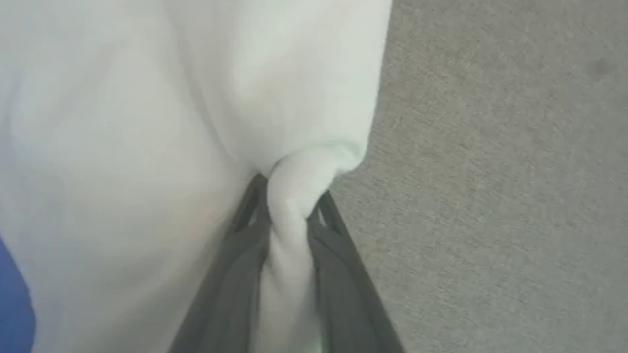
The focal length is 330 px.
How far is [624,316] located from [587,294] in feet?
0.12

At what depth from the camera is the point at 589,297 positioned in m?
0.20

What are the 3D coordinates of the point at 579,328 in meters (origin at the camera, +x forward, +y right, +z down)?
(0.201, 0.145, 0.083)

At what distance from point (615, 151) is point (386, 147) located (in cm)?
16.0

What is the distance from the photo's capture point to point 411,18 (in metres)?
0.15

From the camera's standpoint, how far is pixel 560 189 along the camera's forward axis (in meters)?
0.19

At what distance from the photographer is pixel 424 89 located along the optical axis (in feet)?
0.49

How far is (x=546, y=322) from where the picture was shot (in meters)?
0.19

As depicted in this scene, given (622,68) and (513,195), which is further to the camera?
(622,68)

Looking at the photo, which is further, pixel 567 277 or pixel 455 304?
pixel 567 277

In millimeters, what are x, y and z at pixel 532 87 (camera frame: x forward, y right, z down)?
(176, 110, -45)

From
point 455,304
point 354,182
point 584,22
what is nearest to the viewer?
point 354,182

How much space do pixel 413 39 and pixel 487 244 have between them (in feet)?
0.34

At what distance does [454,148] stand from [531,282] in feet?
0.29

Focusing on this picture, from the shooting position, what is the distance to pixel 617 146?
211mm

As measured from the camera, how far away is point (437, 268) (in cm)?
16.5

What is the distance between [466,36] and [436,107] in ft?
0.13

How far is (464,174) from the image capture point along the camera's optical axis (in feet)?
0.53

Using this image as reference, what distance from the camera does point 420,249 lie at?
0.16m

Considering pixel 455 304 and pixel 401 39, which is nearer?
pixel 401 39

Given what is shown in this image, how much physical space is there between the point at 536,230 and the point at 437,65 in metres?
0.10

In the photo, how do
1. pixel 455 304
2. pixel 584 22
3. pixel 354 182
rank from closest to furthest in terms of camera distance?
pixel 354 182
pixel 455 304
pixel 584 22

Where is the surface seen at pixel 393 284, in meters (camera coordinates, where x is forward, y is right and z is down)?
(0.159, 0.035, 0.048)
